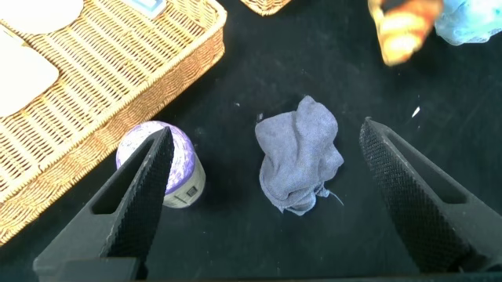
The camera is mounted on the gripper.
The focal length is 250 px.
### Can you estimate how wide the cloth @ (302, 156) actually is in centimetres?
8.9cm

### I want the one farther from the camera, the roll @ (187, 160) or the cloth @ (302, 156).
the cloth

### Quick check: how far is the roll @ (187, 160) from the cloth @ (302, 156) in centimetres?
12.3cm

